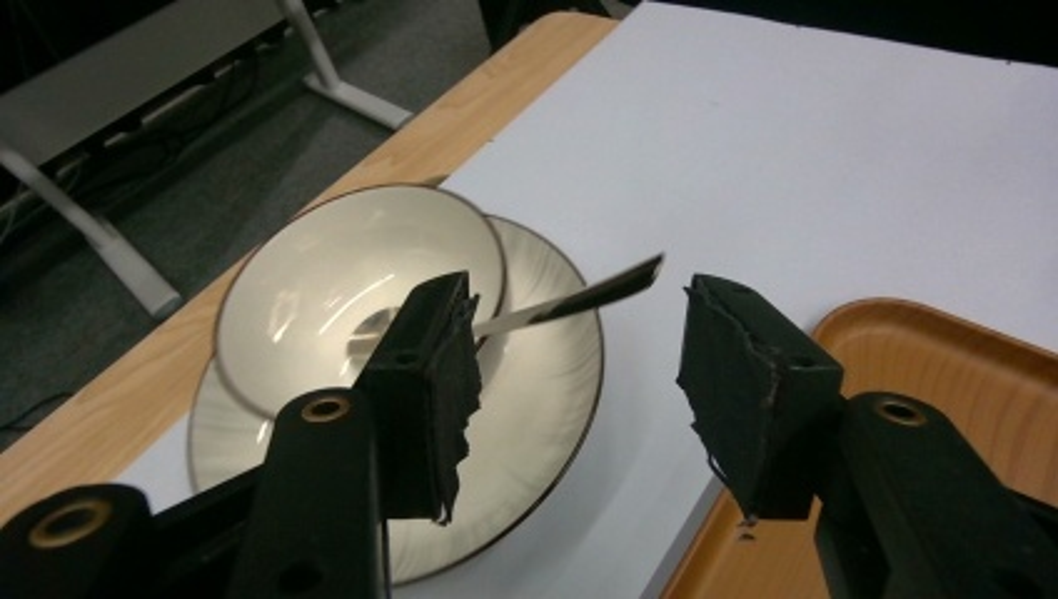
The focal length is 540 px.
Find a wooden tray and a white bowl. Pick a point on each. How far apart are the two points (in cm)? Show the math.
Wooden tray: pixel (912, 353), depth ~ 22.3 cm
White bowl: pixel (390, 235), depth ~ 24.1 cm
Gap across the image ~ 22.7 cm
Depth gap = 24.1 - 22.3 = 1.8 cm
Straight-line distance = sqrt(gap across the image**2 + depth gap**2) = sqrt(22.7**2 + 1.8**2) = 22.8 cm
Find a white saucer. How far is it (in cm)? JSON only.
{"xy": [530, 423], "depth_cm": 22.6}
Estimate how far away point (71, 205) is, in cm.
129.0
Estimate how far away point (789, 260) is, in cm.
26.4
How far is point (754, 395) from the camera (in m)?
0.078
